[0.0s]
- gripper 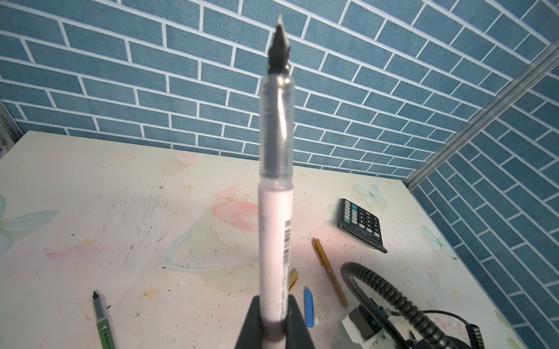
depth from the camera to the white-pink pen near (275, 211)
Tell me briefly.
Roughly 2.5 inches from the viewpoint.
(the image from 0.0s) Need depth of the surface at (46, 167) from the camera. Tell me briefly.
Maybe 15.1 inches.
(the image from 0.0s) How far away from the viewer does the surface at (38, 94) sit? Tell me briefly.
I'd say 15.3 inches.
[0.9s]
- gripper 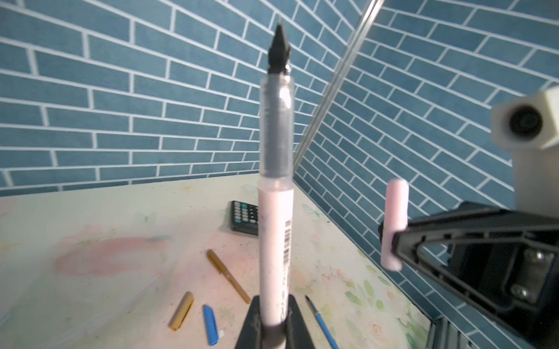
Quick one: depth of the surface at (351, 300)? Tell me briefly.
Roughly 20.4 inches.
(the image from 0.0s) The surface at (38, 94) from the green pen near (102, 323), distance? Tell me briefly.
Just about 17.2 inches.
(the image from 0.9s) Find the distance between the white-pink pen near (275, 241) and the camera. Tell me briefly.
The depth is 2.6 inches.
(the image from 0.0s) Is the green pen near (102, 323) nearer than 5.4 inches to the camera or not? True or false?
false
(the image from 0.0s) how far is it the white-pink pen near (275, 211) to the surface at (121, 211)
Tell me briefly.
Close to 16.8 inches.
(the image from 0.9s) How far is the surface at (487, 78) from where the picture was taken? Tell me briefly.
Its depth is about 19.1 inches.
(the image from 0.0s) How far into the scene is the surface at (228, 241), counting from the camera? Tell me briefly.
Estimated at 15.9 inches.
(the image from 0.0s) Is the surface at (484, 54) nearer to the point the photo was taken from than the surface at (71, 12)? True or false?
false
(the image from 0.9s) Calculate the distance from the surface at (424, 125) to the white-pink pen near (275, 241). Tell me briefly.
It's about 28.2 inches.
